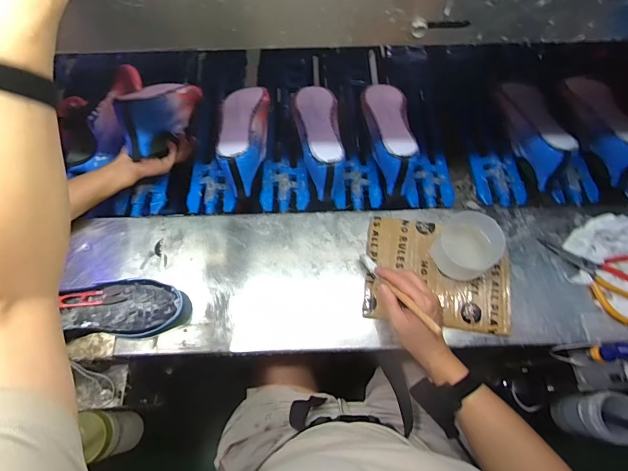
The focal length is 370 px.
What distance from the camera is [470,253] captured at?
23.67 inches

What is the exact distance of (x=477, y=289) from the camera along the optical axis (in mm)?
596

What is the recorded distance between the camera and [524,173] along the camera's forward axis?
745 mm

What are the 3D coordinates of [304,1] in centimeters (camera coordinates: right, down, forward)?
(-0.9, -22.1, 34.5)

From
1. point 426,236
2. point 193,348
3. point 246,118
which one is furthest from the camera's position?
point 246,118

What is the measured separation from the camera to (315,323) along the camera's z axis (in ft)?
2.43

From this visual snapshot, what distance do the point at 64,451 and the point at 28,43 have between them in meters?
0.27

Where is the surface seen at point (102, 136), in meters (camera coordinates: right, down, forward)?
(-0.410, -0.191, 0.707)

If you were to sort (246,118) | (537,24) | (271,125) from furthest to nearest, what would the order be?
(271,125) > (246,118) > (537,24)

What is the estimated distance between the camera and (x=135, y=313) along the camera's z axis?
578 millimetres

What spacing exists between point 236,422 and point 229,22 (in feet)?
2.00

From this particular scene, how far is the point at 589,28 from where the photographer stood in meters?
0.38

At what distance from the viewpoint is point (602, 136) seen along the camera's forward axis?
2.302ft

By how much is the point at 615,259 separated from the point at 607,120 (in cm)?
28.2

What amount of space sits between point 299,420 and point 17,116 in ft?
1.54

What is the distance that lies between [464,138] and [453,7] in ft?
1.58

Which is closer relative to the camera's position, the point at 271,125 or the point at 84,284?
the point at 84,284

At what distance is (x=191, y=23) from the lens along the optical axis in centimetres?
36.2

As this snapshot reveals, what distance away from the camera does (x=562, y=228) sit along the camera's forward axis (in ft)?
2.14

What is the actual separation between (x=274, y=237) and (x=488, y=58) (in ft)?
1.93

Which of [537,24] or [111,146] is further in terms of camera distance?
[111,146]

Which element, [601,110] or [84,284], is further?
[601,110]

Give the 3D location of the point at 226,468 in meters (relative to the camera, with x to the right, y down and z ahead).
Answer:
(-0.135, 0.361, 0.566)
